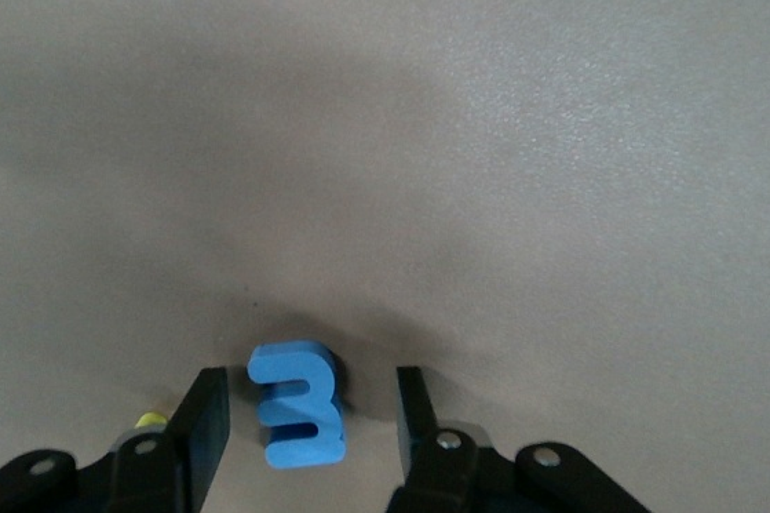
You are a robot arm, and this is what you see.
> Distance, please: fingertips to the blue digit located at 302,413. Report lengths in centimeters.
1.1
